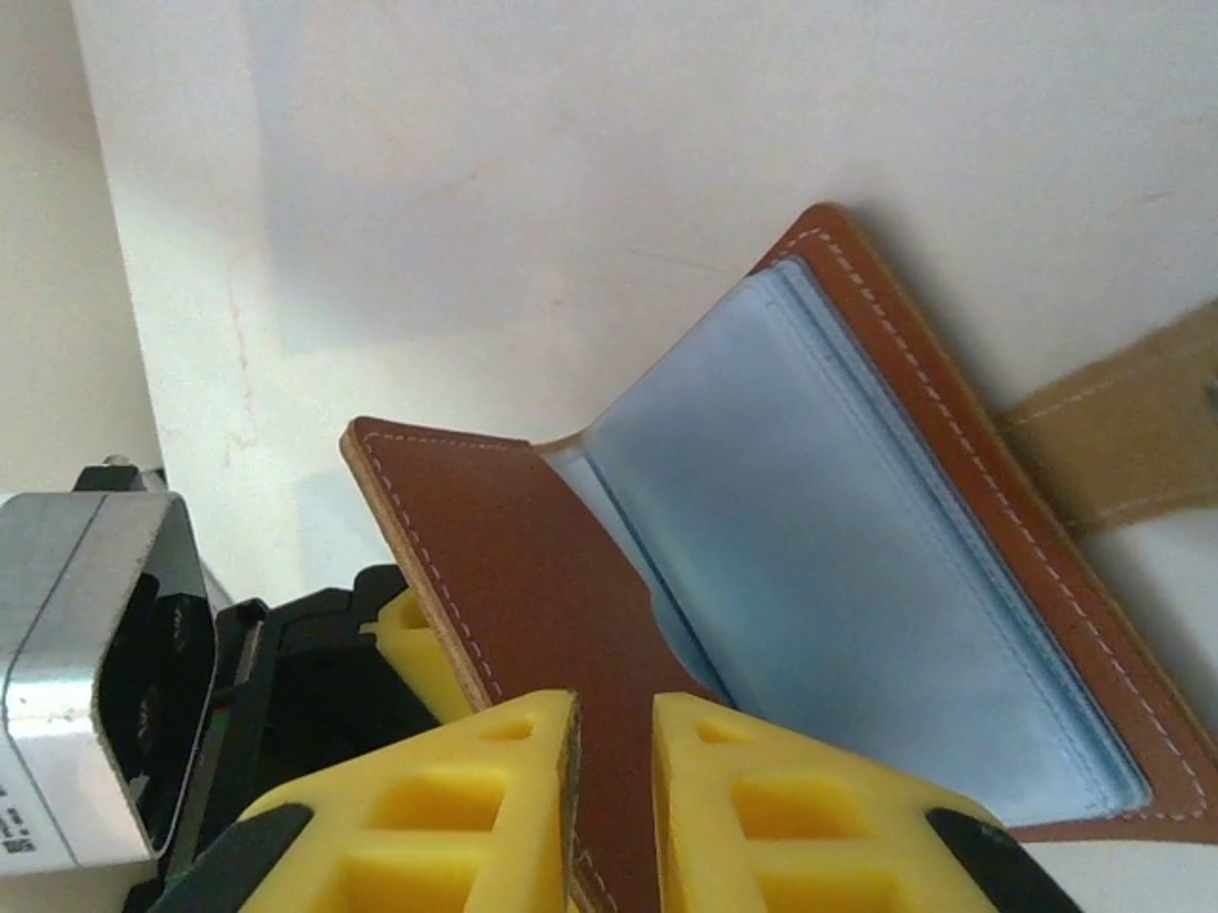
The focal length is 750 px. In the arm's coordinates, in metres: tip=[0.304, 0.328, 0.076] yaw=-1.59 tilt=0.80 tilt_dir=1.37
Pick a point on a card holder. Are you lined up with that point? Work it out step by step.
Card holder: pixel (838, 552)
Spot straight below the gripper: (827, 585)
Gap right in the image ≈ 0.001 m
Gap up in the image ≈ 0.007 m
Image right, in the arm's axes = (cos(yaw), sin(yaw)) = (cos(-1.59), sin(-1.59)) = (-0.019, -1.000)
Image up, in the arm's axes = (-sin(yaw), cos(yaw)) = (1.000, -0.019)
Move = gap right × image right + gap up × image up = 0.001 × (-0.019, -1.000) + 0.007 × (1.000, -0.019) = (0.007, -0.001) m
Goal = tip + move = (0.304, 0.328) + (0.007, -0.001) = (0.311, 0.327) m
Length of the move = √(0.007² + (-0.001)²) = 0.007 m
Lined up (within 0.02 m)? 0.007 < 0.02, so yes
